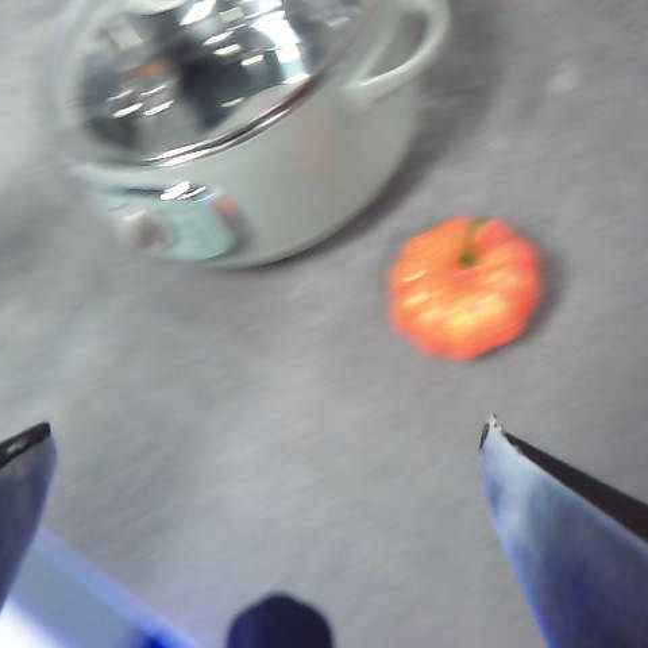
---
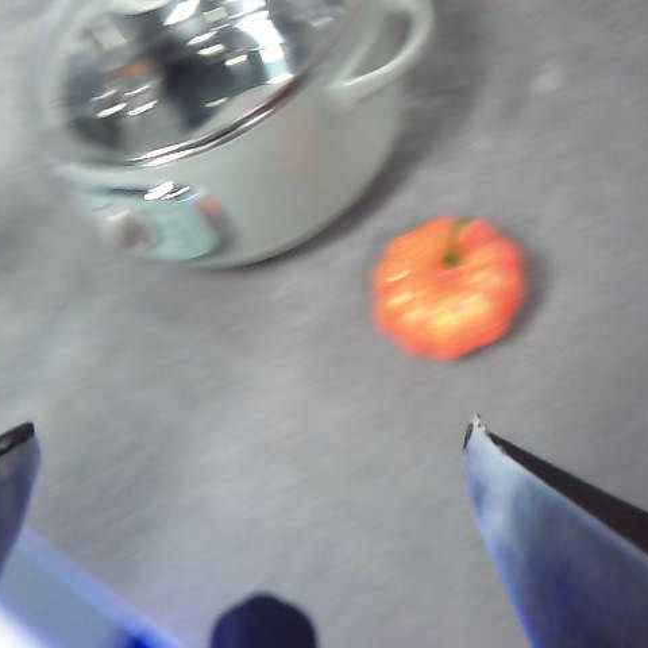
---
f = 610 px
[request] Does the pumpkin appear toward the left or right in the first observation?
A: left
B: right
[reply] B: right
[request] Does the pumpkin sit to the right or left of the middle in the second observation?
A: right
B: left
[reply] A: right
